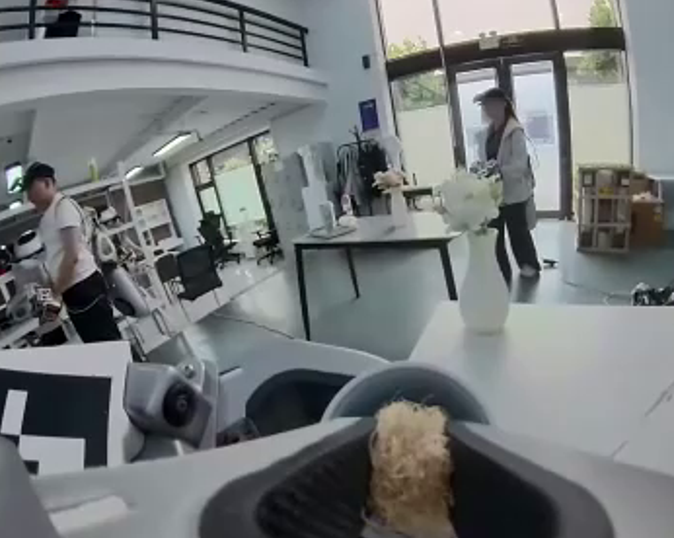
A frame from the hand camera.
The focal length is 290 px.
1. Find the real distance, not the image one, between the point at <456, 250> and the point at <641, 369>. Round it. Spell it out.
Three hundred centimetres
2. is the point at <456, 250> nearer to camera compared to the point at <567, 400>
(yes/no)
No
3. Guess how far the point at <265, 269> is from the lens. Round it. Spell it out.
Four hundred ninety-six centimetres
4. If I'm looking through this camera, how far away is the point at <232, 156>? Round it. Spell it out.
Six hundred twenty centimetres
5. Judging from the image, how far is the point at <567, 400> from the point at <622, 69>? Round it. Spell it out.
Four hundred seventy-one centimetres
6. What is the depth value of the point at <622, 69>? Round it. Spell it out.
Two hundred twenty-one centimetres
